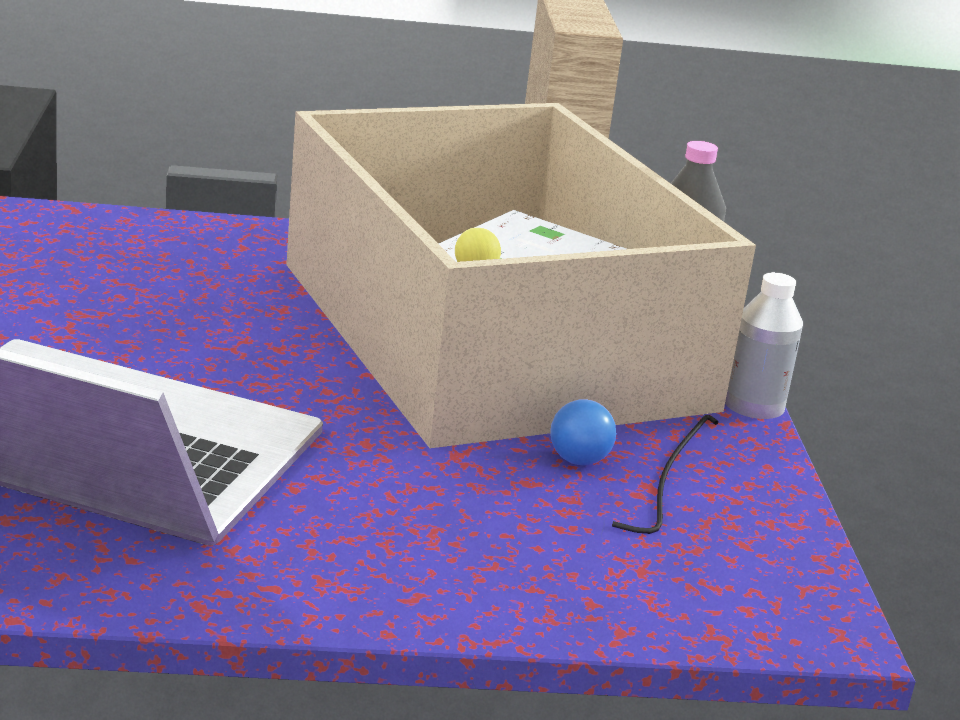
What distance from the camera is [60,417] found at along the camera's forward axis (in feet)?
3.810

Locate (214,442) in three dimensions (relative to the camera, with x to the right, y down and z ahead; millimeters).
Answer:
(-221, 69, 1367)

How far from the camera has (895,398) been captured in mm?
3607

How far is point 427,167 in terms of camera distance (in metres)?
1.747

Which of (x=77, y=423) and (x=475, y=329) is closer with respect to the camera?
(x=77, y=423)

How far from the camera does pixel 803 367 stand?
3.699 metres

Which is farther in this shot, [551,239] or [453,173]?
[453,173]

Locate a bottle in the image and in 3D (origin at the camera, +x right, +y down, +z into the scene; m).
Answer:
(766,350), at (0.263, -0.009, 1.510)

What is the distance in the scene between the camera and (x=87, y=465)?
3.974 ft

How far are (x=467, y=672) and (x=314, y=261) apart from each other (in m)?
0.607

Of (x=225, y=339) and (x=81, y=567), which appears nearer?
(x=81, y=567)

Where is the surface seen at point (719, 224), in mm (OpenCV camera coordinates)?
(220, -124, 1508)

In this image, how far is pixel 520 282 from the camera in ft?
4.542

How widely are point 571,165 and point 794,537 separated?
1.821 ft

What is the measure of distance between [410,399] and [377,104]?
3.725m

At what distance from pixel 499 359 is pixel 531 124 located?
0.446 meters

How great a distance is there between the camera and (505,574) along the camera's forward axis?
1261mm

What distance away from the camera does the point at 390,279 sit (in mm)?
1471

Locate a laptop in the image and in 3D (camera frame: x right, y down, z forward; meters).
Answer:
(139,442), at (-0.238, 0.058, 1.151)
